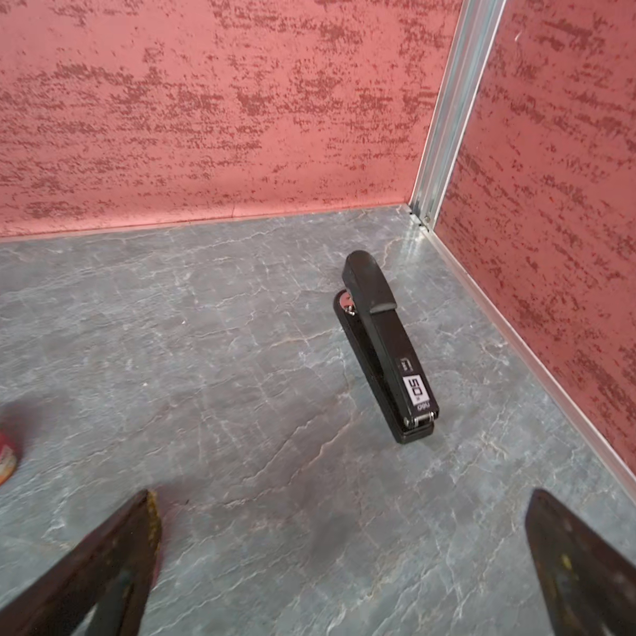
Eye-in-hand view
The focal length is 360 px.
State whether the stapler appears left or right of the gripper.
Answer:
right
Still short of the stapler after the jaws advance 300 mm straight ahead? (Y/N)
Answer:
N
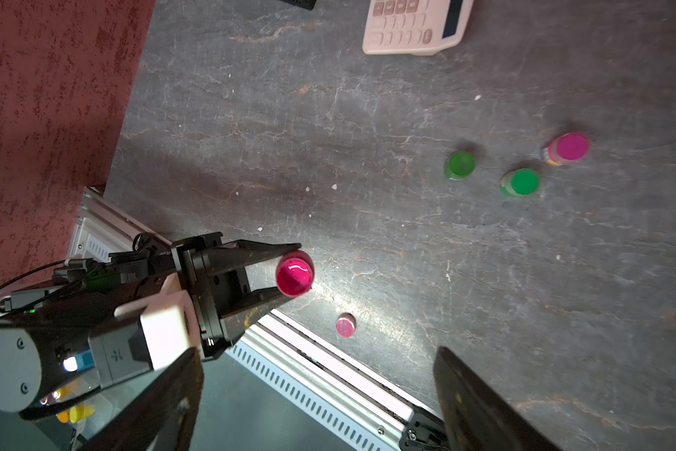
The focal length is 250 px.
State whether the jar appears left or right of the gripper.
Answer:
left
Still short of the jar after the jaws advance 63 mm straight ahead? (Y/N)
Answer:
Y
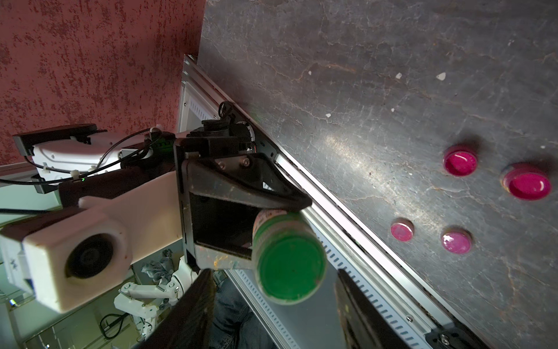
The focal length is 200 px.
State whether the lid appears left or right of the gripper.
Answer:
right
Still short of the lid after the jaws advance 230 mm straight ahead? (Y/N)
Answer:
N
